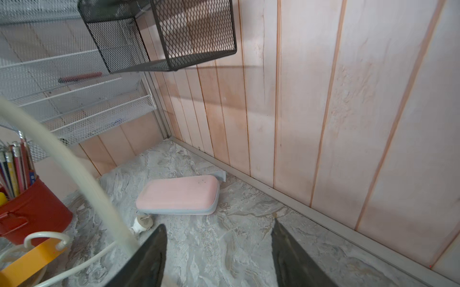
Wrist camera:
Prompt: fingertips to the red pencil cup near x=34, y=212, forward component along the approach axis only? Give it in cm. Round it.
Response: 16 centimetres along the approach axis.

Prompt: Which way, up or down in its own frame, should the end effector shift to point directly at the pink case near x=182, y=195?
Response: In the gripper frame, the vertical direction toward the pink case near x=182, y=195 is down.

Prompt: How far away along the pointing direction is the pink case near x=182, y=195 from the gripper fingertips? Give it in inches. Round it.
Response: About 7 inches, forward only.

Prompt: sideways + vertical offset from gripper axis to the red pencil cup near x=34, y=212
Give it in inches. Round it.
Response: The gripper should go 14 inches to the left and 7 inches down.

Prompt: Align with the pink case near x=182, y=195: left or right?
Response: For the pink case near x=182, y=195, it's left.

